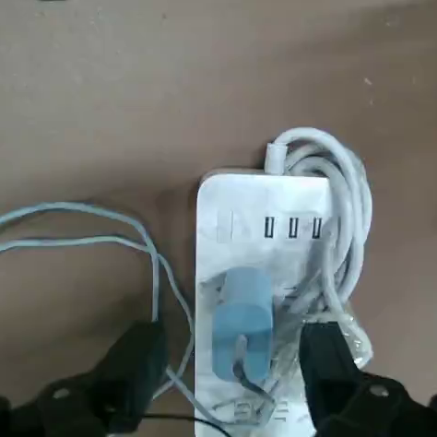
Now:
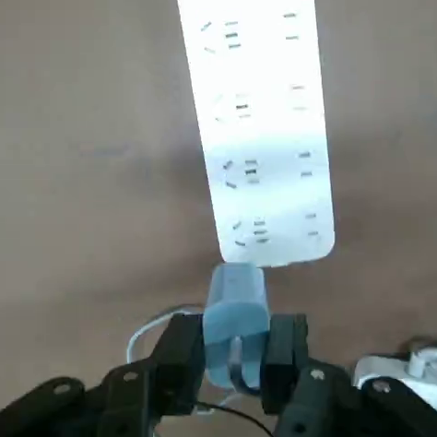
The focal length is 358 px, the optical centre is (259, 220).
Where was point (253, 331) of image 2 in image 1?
moved
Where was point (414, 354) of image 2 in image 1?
[270, 144]
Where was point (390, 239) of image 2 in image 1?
out of view
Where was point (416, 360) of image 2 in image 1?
[272, 150]
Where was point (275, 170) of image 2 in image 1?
out of view
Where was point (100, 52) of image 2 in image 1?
out of view
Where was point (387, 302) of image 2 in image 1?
[231, 85]
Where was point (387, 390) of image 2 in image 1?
on the gripper
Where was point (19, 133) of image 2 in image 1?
out of view
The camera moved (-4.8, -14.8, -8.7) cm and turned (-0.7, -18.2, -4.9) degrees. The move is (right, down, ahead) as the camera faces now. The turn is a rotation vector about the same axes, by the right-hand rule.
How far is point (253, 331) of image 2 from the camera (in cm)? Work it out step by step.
Same point in image 1: it moved, so can't triangulate
Depth by eye ≈ 12.9 cm
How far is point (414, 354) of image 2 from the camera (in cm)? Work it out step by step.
Same point in image 1: (270, 144)
Lens distortion: small
Corrected for the turn = (270, 144) rotated by (0.7, 18.2, 4.9) degrees = (396, 141)
Disparity in y = 141 − 354 = -213 px
Pixels from centre = 141 − 220 = -79 px
Depth = (focal length × move down − pixels from centre × move ahead) / disparity = (358 × (-14.8) − (-79) × (-8.7)) / (-213) = (-5298.4 − 687.3) / (-213) = -5985.7 / (-213) = 28.1 cm
